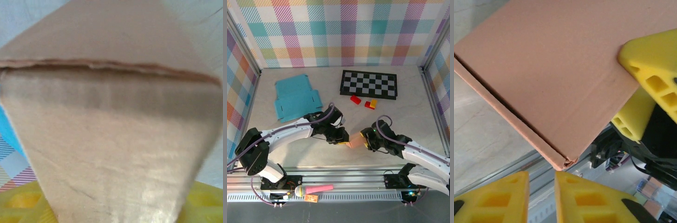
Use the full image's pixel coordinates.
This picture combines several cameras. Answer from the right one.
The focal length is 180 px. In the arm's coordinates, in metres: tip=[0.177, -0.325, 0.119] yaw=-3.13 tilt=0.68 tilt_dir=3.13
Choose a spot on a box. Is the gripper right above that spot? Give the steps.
Box: pixel (548, 69)
Going straight down, the gripper lands at: (470, 112)
Error right in the picture ≈ 0.028 m
Error up in the picture ≈ 0.048 m
Picture right, in the arm's axes = (cos(yaw), sin(yaw)) = (cos(-3.13), sin(-3.13)) = (-1.000, -0.012)
Picture up, in the arm's axes = (-sin(yaw), cos(yaw)) = (0.012, -1.000)
Move = error right * picture right + error up * picture up = 0.028 * (-1.000, -0.012) + 0.048 * (0.012, -1.000) = (-0.027, -0.048) m
New position = tip + move = (0.177, -0.325) + (-0.027, -0.048) = (0.150, -0.373) m
Length of the move = sqrt((-0.027)^2 + (-0.048)^2) = 0.055 m
Lined up (within 0.02 m)? 0.055 >= 0.02, so no
